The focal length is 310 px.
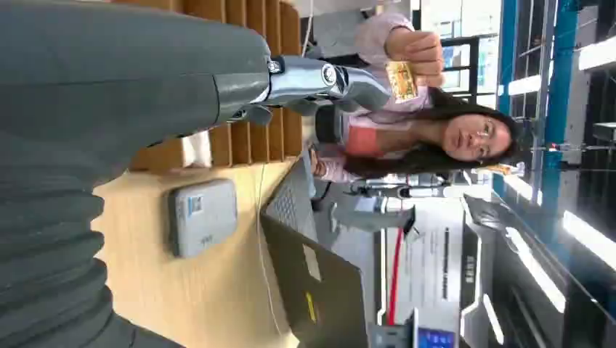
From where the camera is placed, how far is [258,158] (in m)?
0.44

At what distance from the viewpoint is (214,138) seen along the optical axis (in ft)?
1.25

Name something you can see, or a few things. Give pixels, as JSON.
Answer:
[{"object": "card", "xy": [401, 80]}, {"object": "sensor", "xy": [203, 216]}]
